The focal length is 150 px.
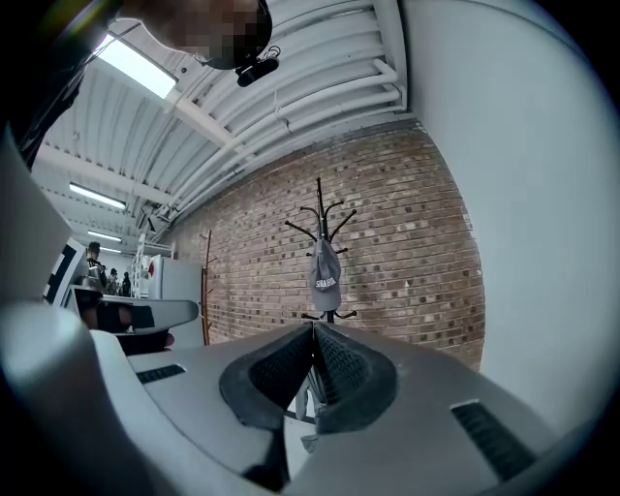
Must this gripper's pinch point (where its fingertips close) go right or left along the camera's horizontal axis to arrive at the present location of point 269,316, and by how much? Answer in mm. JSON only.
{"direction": "left", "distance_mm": 348}

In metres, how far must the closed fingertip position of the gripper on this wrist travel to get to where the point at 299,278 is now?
1.004

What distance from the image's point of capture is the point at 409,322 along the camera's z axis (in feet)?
2.463

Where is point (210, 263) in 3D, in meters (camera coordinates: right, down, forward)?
(-1.250, 0.189, 1.592)

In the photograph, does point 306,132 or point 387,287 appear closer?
point 387,287

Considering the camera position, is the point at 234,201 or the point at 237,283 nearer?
the point at 237,283

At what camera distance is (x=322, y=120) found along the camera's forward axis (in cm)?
109.0

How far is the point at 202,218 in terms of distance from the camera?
1900 mm

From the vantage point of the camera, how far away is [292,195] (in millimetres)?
1277

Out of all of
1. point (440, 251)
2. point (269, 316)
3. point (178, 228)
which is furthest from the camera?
point (178, 228)

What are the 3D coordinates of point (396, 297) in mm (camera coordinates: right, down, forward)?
(525, 306, 811)

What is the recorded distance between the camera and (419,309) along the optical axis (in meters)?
0.740

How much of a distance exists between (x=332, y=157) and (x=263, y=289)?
1.323 meters

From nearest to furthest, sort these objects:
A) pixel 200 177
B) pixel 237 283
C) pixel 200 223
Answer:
pixel 237 283 < pixel 200 177 < pixel 200 223

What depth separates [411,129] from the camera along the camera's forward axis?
948 millimetres

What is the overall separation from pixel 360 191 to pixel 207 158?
206.5 centimetres

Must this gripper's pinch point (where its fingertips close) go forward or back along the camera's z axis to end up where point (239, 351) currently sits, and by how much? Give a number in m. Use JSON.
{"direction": "back", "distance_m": 0.044}

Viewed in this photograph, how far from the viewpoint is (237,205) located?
1.575 m

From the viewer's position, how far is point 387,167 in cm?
98.1

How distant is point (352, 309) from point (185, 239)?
2763 millimetres

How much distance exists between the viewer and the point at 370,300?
87.1 cm

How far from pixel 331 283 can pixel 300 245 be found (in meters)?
0.625

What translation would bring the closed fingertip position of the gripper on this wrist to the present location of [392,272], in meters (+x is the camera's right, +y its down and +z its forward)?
(0.516, 0.099, 0.743)

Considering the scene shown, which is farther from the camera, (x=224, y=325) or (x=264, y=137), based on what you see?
(x=224, y=325)

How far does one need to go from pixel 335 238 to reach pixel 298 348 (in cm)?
97.8

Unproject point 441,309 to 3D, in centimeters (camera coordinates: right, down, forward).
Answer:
(78.9, 37.2, 68.4)

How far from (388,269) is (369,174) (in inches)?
28.77
